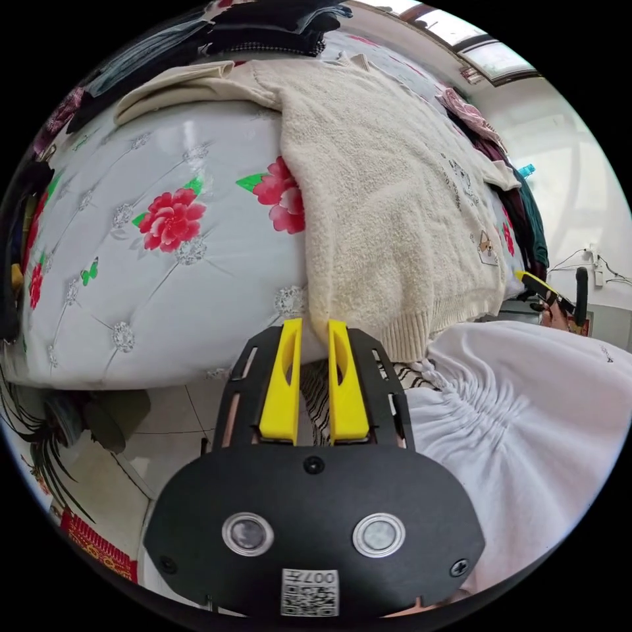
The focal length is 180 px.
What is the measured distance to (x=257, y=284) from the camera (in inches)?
7.20

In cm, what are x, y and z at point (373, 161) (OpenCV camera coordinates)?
(7.8, -22.5, 19.6)

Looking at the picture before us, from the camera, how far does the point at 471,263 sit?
0.292m

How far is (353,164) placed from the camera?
0.187 m

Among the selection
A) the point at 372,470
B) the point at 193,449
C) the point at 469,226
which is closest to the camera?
the point at 372,470

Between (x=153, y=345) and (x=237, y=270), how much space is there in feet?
0.407

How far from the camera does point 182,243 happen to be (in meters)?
0.156

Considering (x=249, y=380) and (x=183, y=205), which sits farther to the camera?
(x=183, y=205)

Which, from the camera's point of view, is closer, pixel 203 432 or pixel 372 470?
pixel 372 470

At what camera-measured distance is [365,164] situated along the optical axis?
0.193m

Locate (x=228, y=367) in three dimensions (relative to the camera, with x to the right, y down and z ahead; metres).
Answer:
(-0.098, 0.050, 0.183)

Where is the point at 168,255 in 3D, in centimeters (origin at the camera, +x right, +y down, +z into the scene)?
(-16.0, -7.0, 15.1)

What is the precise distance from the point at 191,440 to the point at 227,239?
1.304 m

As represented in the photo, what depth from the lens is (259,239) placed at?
0.600 ft

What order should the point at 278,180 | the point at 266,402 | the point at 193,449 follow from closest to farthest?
the point at 266,402 → the point at 278,180 → the point at 193,449

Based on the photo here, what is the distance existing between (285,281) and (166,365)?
16.1 cm

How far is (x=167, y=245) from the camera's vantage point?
150 mm

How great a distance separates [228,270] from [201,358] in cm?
9.7

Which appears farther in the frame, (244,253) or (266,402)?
(244,253)

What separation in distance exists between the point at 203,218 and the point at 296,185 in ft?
0.388

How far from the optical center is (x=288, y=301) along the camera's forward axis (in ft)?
0.633

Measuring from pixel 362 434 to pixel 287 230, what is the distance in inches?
7.96

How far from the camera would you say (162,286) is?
0.150 metres
